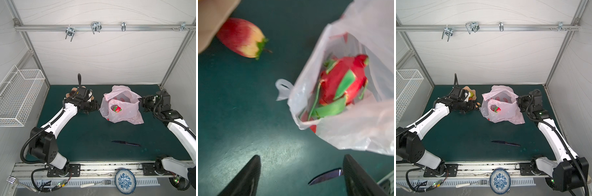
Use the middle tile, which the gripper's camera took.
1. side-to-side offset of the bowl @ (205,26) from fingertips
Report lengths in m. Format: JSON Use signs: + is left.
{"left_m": 0.117}
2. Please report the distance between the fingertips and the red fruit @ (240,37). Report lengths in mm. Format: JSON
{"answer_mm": 190}
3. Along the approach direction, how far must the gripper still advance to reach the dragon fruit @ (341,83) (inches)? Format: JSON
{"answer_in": 6.3}
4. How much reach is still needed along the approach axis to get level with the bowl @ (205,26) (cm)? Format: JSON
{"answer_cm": 10.8}
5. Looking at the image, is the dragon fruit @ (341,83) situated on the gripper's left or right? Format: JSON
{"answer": "right"}
